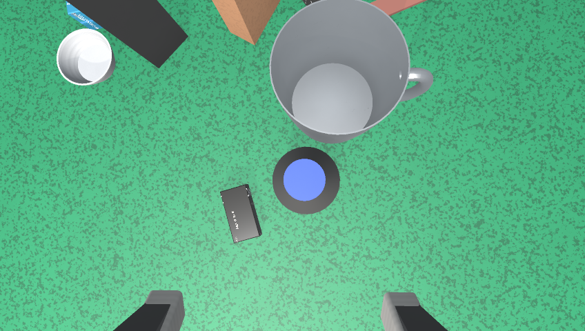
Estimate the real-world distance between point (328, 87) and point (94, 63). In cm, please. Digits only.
25.7
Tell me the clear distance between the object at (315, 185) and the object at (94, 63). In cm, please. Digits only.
20.9
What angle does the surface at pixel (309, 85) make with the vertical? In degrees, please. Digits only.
90
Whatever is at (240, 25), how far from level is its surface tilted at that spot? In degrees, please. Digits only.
90
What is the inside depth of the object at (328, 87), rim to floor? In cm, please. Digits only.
11.3
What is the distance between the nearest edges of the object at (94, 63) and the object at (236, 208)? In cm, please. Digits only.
17.1
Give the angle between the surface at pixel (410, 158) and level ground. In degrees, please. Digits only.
0
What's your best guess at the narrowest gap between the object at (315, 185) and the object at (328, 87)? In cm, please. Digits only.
0.9
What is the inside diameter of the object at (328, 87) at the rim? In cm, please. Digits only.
9.7
